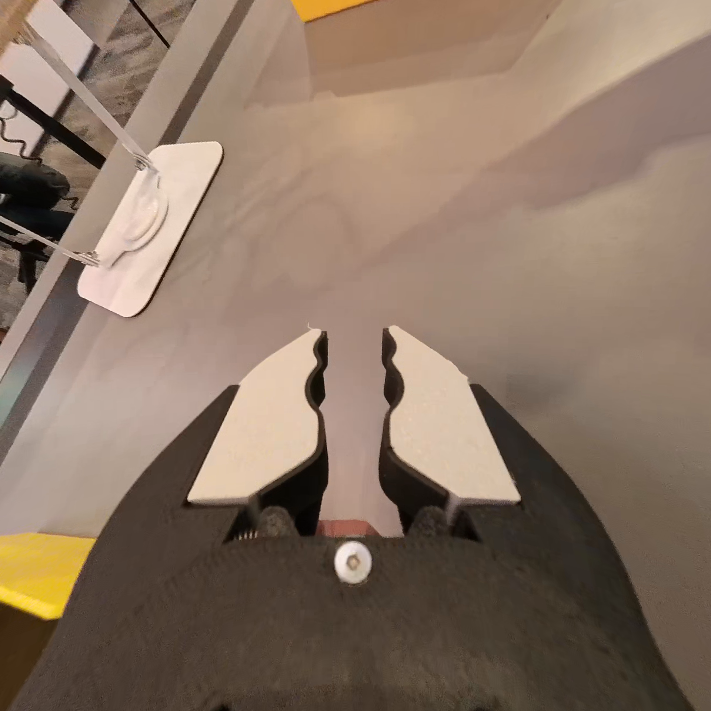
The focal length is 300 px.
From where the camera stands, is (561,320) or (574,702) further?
(561,320)

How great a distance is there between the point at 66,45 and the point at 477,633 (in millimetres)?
5324

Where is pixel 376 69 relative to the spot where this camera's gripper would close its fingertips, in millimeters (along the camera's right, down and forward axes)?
(19, -254, 132)

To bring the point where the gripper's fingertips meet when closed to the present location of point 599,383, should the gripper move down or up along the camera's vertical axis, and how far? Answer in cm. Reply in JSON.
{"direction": "down", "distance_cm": 2.4}

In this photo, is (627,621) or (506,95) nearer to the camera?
(627,621)

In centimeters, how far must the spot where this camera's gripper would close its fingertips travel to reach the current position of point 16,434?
46.7

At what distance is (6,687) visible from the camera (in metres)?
0.174

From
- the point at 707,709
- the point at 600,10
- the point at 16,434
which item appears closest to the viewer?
the point at 707,709

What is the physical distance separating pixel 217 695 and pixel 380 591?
24 millimetres

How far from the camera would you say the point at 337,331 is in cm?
21.3

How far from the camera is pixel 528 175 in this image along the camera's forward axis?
18.8 cm

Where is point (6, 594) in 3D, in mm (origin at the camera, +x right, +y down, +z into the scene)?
(-138, 94, 117)

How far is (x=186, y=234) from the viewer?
32.5 centimetres

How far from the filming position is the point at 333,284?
22.7 cm

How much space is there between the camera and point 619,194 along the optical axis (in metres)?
0.164

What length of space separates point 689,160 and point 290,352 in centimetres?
22.6

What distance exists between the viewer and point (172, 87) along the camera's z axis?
1.482ft

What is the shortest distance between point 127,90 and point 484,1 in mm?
3750

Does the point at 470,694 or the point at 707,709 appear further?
the point at 707,709

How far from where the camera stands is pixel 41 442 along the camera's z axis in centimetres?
32.7

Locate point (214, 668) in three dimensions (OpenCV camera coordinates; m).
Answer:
(-0.018, 0.041, 0.039)

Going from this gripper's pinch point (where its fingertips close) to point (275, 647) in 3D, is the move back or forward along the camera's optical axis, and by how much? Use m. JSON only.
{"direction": "back", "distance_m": 0.102}

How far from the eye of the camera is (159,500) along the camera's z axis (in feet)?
0.204

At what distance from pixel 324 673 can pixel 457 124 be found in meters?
0.291

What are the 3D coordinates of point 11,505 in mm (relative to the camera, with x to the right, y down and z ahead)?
(-365, 159, 317)

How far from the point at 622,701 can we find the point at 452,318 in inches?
6.38

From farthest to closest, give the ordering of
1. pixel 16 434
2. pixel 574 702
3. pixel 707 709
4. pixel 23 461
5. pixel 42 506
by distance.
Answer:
pixel 16 434, pixel 23 461, pixel 42 506, pixel 707 709, pixel 574 702
